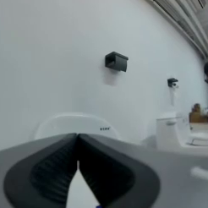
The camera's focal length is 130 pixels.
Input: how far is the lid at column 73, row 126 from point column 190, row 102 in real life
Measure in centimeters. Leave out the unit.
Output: 243.8
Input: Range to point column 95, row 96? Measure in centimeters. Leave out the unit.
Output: 90.5
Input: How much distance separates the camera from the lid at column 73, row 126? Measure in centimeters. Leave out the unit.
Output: 49.8
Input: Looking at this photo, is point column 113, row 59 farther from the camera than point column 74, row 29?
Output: Yep.
